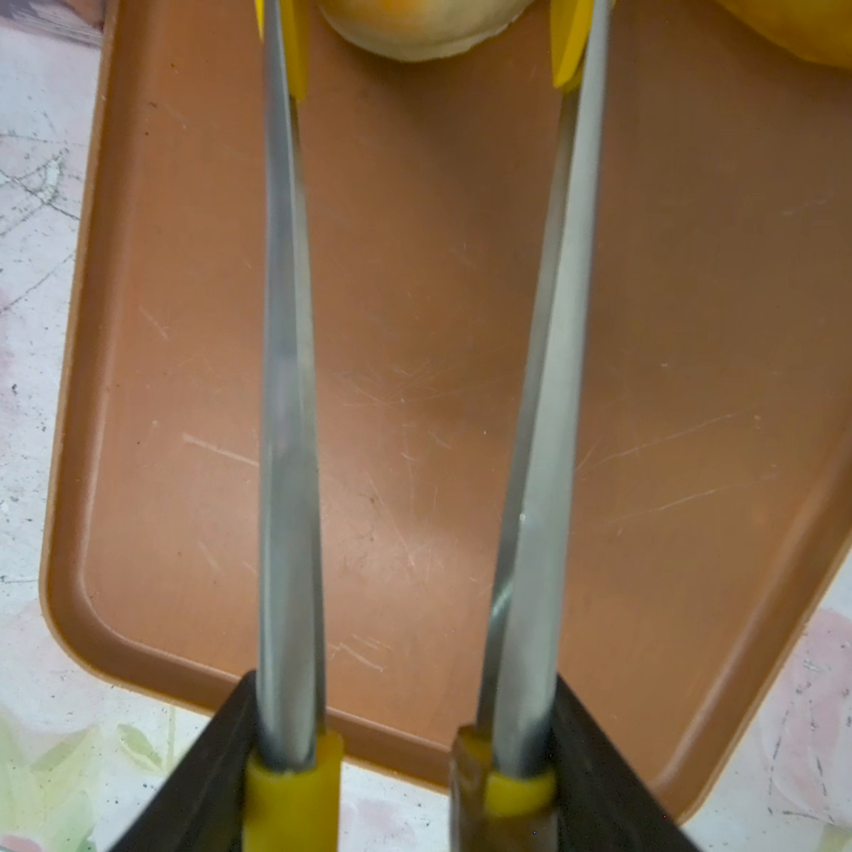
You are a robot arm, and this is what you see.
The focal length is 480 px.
how far is the brown tray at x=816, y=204 away from the gripper tips
Report lengths in m. No need to be exact.
0.18 metres
